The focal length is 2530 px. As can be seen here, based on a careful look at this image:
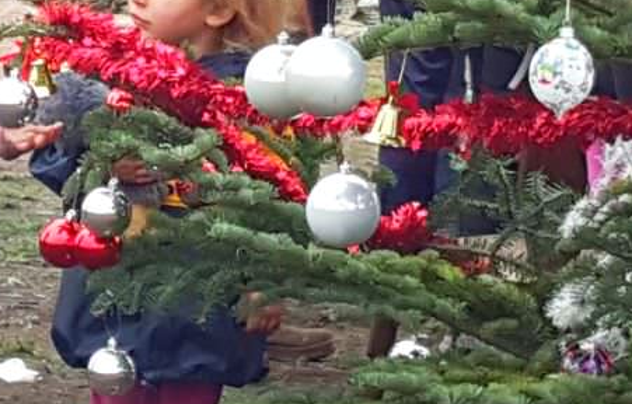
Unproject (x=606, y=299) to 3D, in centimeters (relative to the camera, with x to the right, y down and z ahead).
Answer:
(44, 15, 386)

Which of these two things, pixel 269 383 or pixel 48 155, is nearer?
pixel 48 155

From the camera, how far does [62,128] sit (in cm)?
432

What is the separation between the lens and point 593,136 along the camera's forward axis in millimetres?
3967

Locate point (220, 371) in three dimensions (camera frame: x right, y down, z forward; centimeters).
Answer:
(-18, 32, 476)

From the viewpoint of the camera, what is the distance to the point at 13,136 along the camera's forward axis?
4384 millimetres

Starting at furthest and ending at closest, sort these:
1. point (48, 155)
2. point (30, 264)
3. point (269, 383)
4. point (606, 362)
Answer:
point (30, 264) → point (269, 383) → point (48, 155) → point (606, 362)

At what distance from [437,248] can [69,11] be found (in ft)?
2.61

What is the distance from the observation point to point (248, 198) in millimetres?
4046

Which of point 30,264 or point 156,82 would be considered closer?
point 156,82

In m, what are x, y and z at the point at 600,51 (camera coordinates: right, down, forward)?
(0.41, -0.22, 3.63)

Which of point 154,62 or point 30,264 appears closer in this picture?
point 154,62

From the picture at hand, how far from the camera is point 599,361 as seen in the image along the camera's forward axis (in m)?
3.87

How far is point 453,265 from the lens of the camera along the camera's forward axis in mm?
4272

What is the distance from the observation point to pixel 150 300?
13.7 feet

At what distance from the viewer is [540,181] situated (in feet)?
14.6

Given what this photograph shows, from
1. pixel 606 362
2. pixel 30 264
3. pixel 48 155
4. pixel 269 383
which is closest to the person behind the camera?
pixel 606 362

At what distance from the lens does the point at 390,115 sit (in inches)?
154

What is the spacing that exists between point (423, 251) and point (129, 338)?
26.5 inches

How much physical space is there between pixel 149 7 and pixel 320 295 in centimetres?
97

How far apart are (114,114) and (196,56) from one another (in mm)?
551

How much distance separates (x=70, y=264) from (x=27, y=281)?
3946 mm

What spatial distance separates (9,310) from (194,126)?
3.52 m
